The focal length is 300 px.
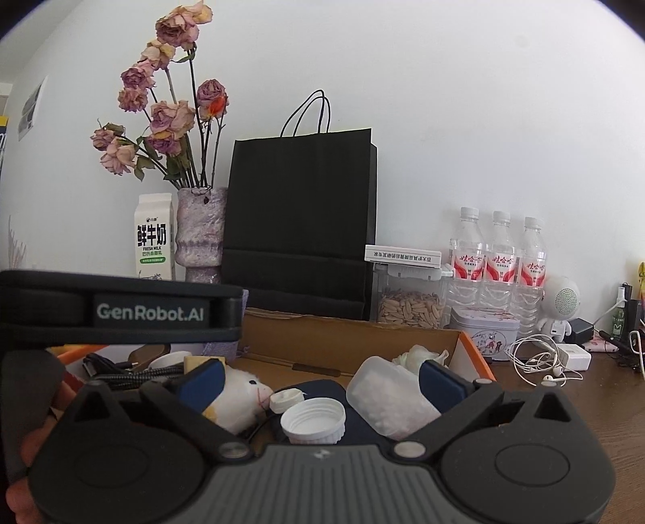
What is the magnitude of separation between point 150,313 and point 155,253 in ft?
1.622

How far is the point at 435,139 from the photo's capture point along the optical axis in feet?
1.557

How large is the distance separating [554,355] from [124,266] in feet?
3.335

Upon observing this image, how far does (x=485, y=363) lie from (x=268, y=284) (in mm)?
363

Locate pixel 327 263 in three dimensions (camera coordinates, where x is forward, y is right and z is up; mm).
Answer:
(457, 6, 41)

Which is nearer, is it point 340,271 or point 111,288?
point 111,288

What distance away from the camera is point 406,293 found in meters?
0.434

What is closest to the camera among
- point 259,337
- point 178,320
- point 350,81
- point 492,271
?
point 178,320

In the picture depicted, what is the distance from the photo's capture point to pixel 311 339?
34.6cm

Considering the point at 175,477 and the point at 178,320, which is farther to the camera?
the point at 178,320

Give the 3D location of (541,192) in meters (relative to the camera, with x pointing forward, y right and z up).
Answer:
(0.434, 0.411, 0.187)

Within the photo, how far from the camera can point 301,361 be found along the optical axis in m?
0.358

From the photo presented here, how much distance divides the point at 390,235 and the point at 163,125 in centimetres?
44.5

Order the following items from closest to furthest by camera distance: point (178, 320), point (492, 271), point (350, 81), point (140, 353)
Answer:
point (178, 320) < point (140, 353) < point (492, 271) < point (350, 81)

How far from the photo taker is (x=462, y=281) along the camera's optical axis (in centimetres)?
46.1

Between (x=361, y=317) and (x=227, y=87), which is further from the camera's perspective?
(x=227, y=87)

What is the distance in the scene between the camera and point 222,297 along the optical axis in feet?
0.310

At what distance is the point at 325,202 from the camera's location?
1.454 ft

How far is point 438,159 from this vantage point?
481mm

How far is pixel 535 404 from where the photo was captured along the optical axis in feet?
0.212

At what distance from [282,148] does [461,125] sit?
0.333m

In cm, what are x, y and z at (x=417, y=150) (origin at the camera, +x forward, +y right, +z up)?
(48.8, 17.3, 25.6)
